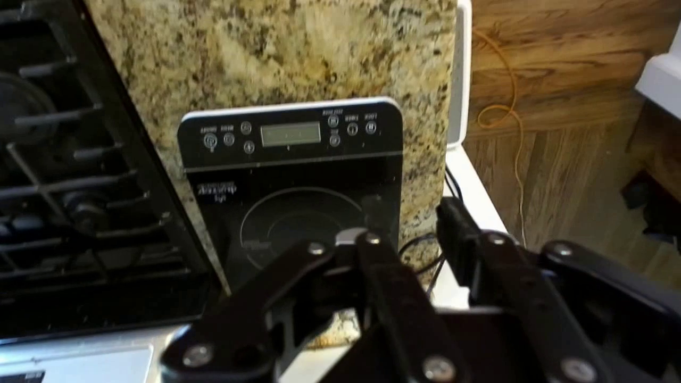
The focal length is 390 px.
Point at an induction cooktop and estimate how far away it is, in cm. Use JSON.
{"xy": [298, 186], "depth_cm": 54.2}
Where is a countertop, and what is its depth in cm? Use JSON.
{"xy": [298, 53], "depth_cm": 48.8}
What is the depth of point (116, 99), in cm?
49.5
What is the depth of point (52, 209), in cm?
58.9
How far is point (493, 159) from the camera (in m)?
1.772
